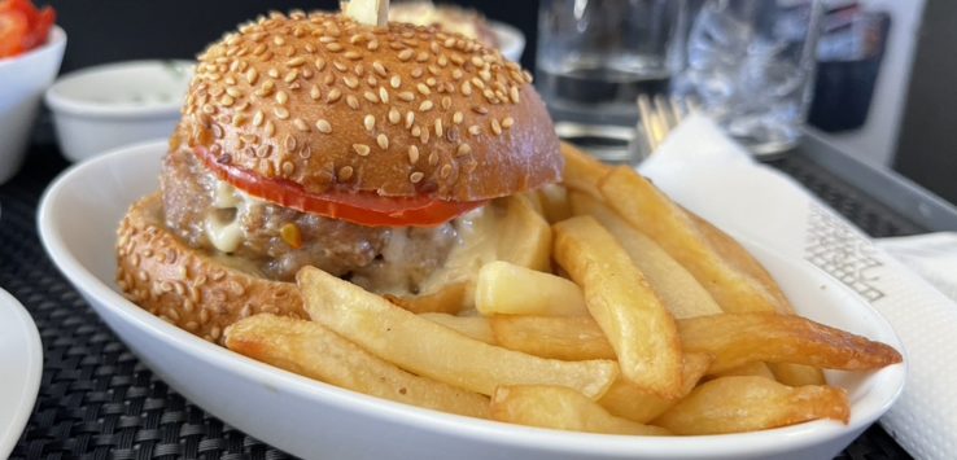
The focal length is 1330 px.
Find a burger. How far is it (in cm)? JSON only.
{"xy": [335, 171], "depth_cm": 32.0}
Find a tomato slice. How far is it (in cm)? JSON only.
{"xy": [340, 200], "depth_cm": 32.4}
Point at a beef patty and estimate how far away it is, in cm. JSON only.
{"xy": [296, 232], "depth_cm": 33.0}
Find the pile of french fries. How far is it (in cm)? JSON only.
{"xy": [584, 327], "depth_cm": 30.7}
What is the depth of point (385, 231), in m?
0.336
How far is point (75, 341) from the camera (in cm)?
35.8
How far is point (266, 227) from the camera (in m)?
0.332
